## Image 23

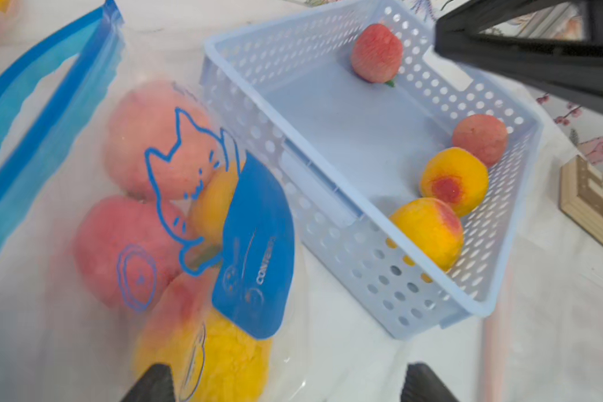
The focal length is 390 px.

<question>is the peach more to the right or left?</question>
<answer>right</answer>
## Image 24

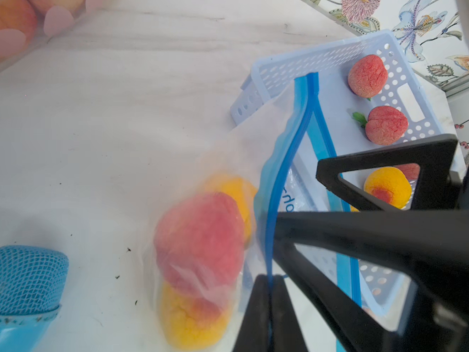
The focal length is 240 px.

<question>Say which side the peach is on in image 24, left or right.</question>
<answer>right</answer>
